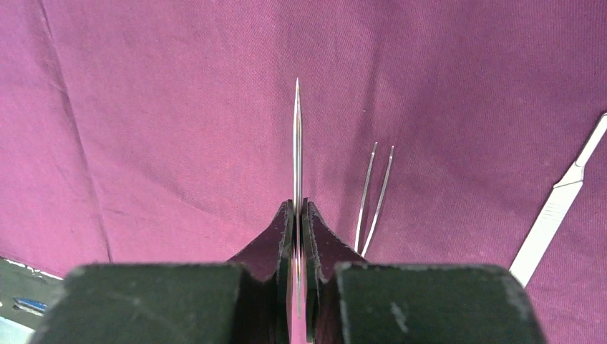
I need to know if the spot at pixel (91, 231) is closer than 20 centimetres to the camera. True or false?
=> False.
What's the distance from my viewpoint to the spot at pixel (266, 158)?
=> About 17.5 centimetres.
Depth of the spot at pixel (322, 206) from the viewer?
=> About 17.8 centimetres.
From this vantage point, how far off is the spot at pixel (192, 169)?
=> About 19.4 centimetres.
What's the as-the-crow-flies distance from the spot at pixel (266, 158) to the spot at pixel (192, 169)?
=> About 5.3 centimetres.
